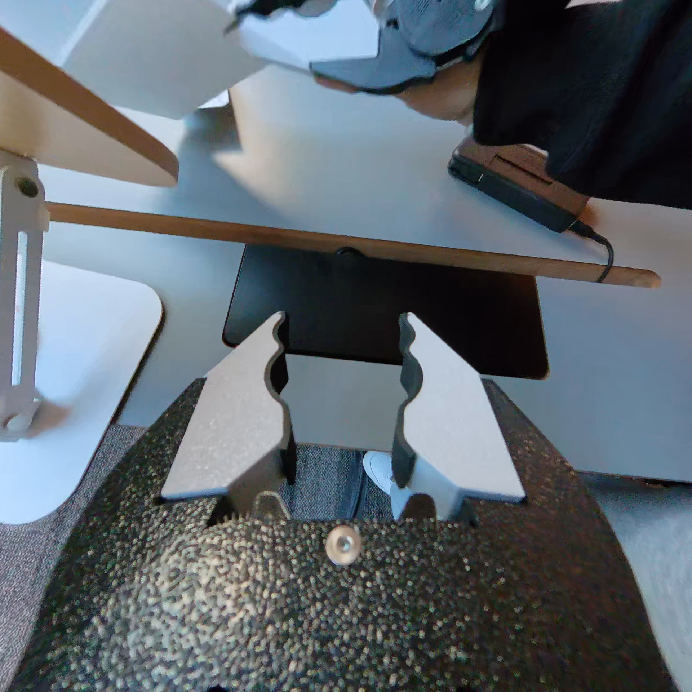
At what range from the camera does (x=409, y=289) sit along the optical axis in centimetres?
24.1

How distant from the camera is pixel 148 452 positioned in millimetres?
69

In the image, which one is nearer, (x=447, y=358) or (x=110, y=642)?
(x=110, y=642)

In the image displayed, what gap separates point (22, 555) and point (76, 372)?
99.0cm

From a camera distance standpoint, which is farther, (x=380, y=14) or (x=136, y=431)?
(x=136, y=431)

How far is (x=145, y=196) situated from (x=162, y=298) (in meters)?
0.106

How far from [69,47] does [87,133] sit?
16.1 cm

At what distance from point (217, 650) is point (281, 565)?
0.039 ft

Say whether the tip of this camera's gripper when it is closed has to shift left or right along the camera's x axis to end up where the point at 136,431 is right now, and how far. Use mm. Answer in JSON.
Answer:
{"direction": "left", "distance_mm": 630}

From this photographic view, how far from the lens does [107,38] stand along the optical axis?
0.171 m

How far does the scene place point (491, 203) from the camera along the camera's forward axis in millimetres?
279

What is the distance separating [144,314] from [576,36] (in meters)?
0.312

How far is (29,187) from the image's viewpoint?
15.6cm

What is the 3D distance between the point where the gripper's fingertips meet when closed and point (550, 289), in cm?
20.3

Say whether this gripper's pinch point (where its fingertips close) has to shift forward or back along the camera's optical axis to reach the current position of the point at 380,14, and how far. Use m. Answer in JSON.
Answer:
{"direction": "forward", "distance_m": 0.041}

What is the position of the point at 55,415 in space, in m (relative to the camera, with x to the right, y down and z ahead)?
(-0.190, 0.045, 0.190)

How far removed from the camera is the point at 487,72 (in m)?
0.170

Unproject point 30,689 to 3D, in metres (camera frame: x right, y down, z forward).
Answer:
(-0.042, 0.045, 0.038)

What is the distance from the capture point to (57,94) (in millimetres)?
78

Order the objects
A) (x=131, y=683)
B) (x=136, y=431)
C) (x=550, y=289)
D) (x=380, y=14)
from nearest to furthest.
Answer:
(x=131, y=683)
(x=380, y=14)
(x=550, y=289)
(x=136, y=431)

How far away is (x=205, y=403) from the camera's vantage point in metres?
0.083

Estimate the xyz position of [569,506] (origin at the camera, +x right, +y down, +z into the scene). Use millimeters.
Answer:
(46, 33, 60)

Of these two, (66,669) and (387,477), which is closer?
(66,669)

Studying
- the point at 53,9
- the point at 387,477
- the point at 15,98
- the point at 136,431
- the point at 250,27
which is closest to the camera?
the point at 15,98

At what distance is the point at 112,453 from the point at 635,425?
1.124 m

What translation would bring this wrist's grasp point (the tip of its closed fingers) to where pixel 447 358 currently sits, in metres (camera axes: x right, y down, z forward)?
(0.036, 0.019, -0.051)

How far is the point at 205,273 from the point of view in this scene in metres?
0.236
